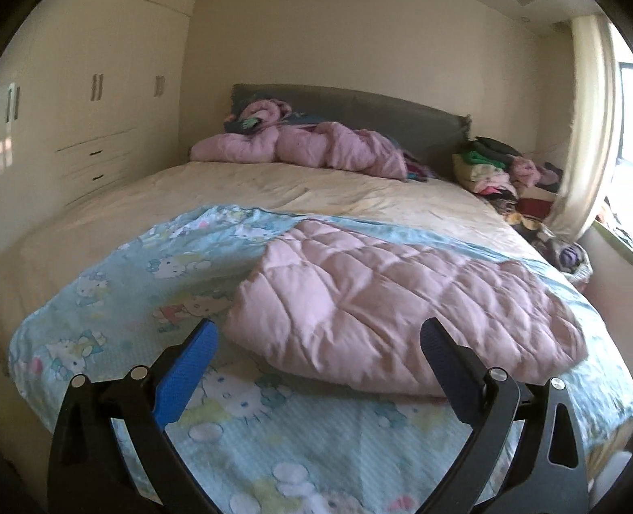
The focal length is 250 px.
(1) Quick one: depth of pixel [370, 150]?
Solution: 1338 mm.
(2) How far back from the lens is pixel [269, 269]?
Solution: 246 mm.
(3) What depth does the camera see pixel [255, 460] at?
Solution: 173 mm.
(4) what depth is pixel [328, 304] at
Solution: 254 mm.
